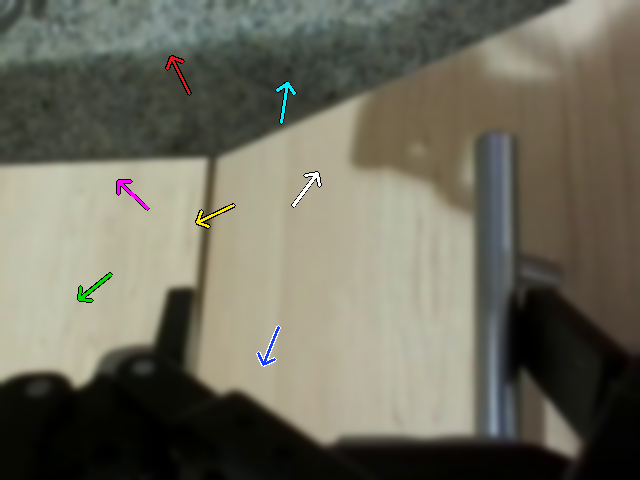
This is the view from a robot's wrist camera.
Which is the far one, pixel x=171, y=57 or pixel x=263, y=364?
pixel x=171, y=57
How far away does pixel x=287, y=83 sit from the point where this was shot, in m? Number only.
0.694
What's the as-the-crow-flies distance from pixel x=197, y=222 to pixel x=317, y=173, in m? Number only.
0.079
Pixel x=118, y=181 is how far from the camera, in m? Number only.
0.365
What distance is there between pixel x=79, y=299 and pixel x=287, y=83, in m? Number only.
0.423
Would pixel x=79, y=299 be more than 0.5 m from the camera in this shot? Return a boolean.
False
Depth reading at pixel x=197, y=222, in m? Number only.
0.348
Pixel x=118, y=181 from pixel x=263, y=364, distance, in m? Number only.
0.151
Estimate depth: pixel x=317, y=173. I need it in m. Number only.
0.331
